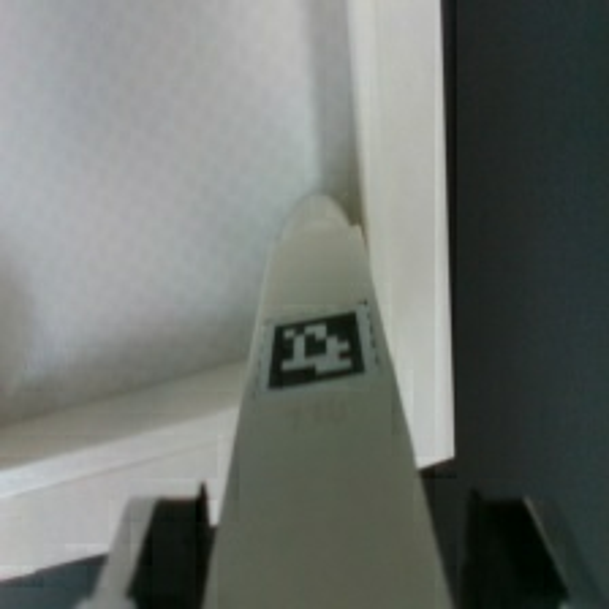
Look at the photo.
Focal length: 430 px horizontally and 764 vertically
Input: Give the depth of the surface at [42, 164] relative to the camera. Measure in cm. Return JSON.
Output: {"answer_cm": 17.4}
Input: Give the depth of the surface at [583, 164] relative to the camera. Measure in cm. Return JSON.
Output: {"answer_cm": 17.4}
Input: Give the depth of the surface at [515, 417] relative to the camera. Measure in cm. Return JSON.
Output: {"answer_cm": 19.6}
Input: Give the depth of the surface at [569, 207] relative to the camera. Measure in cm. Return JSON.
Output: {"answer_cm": 17.8}
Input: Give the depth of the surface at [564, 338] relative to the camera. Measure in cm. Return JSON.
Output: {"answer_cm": 18.8}
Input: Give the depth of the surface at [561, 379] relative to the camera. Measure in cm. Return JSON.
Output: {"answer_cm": 19.2}
